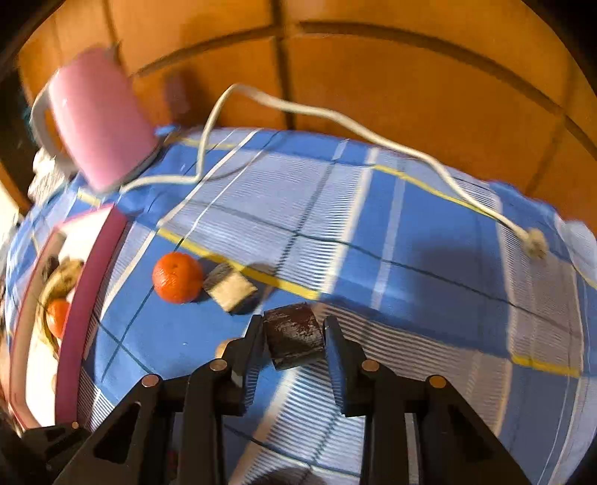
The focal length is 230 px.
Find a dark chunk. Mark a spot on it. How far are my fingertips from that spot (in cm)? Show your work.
Where the fingertips would meet: at (295, 323), depth ~ 12.9 cm
Dark chunk: at (293, 336), depth ~ 11.2 cm
Ahead = object depth - fingertip depth = 11.2 - 12.9 = -1.7 cm
Right of the fingertips ~ -0.1 cm
Down from the fingertips ~ 0.2 cm
Straight-line distance = sqrt(ahead**2 + right**2 + down**2) = sqrt((-1.7)**2 + (-0.1)**2 + 0.2**2) = 1.7 cm
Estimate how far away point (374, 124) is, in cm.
25.1
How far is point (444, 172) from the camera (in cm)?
20.6
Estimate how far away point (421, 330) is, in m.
0.137
